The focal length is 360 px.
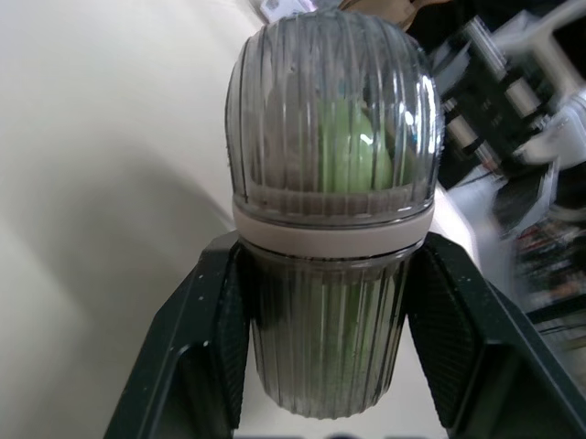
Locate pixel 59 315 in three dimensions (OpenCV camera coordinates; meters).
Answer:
(-0.053, 0.022, 0.080)

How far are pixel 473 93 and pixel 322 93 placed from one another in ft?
0.46

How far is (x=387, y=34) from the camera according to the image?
0.07 m

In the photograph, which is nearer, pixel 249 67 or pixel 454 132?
pixel 249 67

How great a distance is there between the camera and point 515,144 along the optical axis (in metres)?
0.17

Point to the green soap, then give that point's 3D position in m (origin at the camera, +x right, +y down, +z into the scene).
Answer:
(347,151), at (0.009, -0.012, 0.064)

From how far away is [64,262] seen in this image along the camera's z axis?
0.09m

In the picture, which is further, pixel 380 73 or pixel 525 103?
pixel 525 103

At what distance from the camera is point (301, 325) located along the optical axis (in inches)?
3.01

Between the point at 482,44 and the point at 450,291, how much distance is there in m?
0.15

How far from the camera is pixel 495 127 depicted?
175mm

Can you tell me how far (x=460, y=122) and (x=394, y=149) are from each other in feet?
0.46

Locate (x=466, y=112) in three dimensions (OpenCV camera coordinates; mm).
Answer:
(86, -53, 178)

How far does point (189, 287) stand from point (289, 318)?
0.074 ft

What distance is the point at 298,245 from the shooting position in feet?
0.22

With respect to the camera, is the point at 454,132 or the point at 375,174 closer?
the point at 375,174

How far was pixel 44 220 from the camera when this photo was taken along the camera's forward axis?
0.293 ft

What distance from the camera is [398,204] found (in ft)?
0.22
